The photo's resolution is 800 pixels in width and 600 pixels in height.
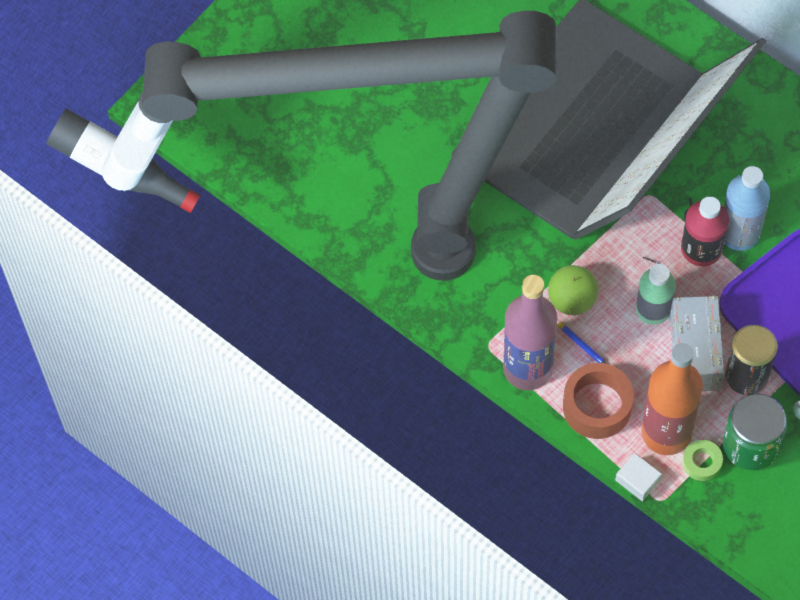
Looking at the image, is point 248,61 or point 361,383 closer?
point 248,61

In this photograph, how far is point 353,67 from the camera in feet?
11.19

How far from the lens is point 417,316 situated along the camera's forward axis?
3917mm

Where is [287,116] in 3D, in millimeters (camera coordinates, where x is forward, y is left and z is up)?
(4065, 179, 292)

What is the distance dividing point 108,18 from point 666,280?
69.65 inches

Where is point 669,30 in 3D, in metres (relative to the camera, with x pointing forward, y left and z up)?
(4.116, -0.435, 0.435)

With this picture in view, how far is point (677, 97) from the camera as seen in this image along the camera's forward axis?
4.05 metres

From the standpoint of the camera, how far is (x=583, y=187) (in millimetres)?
3987

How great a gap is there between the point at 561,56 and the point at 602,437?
654 millimetres

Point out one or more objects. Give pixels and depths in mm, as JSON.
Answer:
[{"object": "jar", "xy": [754, 432], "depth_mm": 3711}]

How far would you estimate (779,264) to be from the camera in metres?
3.94

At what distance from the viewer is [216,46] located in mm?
4121

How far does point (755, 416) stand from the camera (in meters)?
3.72

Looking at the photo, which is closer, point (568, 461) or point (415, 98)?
point (415, 98)

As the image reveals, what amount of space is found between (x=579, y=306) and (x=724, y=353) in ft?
0.77

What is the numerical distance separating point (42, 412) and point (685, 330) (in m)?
1.49

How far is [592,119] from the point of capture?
158.93 inches

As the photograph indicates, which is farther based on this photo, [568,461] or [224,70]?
[568,461]
